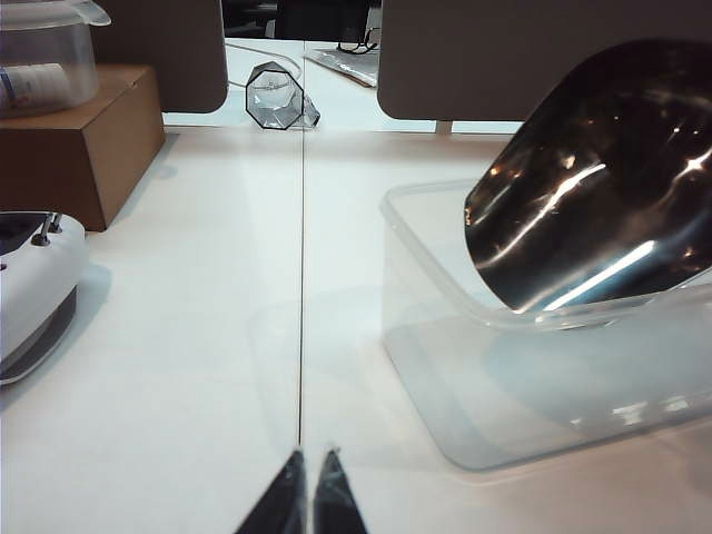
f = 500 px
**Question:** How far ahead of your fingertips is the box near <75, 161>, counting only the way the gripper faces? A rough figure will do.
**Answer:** 34 cm

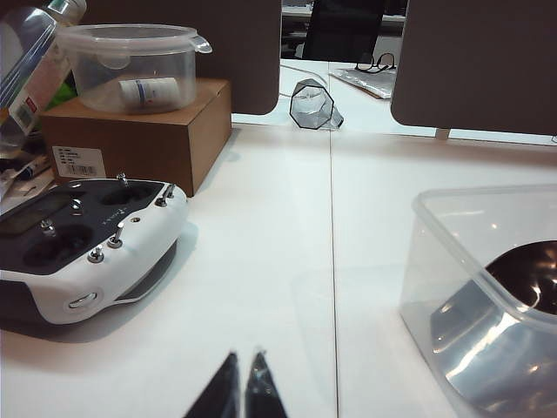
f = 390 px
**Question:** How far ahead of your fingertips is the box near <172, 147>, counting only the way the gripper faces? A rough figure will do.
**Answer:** 37 cm

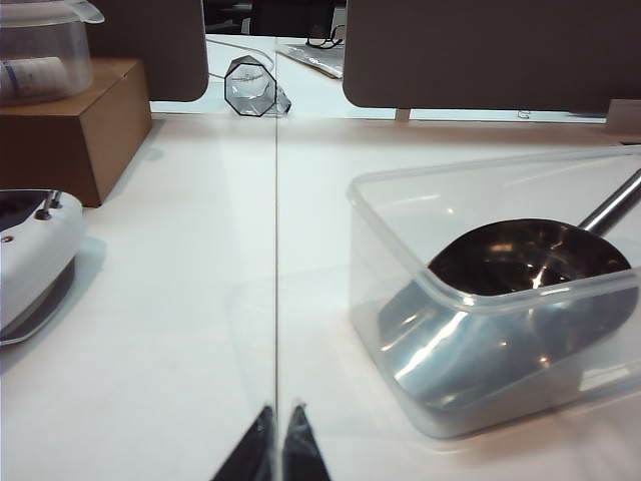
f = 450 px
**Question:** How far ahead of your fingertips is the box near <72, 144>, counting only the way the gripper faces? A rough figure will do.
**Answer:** 34 cm

